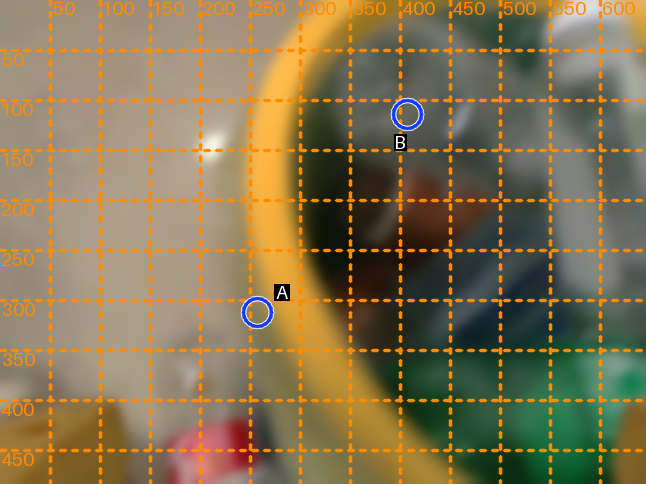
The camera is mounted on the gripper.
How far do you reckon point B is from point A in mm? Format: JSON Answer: {"result_mm": 97}
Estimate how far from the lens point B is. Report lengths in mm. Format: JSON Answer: {"result_mm": 221}
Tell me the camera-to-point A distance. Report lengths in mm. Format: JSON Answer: {"result_mm": 178}
